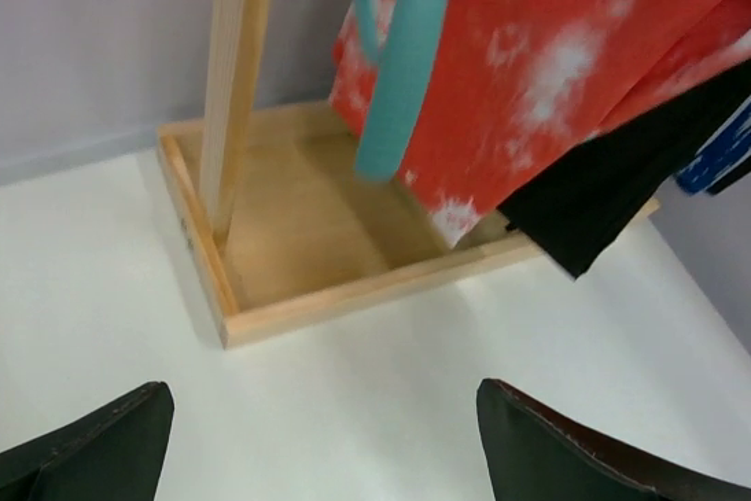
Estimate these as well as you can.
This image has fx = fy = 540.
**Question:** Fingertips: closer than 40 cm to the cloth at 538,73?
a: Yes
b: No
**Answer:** a: Yes

